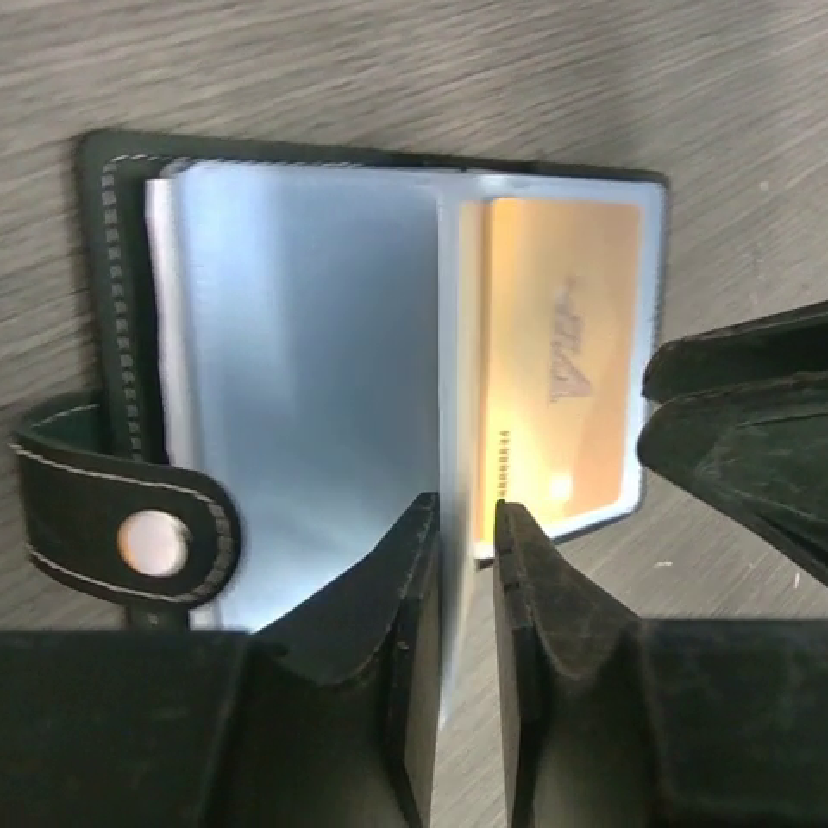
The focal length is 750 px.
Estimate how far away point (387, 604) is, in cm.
8.9
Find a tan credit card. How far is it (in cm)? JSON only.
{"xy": [563, 245], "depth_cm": 18.6}
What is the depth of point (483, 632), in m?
0.213
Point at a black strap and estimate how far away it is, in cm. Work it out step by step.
Pixel: (85, 487)
Endpoints: (13, 440), (218, 592)
Span in the image = sqrt((218 - 13)^2 + (592 - 440)^2) = 255 px
Physical span ≈ 4.1 cm
Depth = focal length * physical span / span in the image = 750 * 4.1 / 255 = 12.1 cm
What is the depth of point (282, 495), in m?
0.152
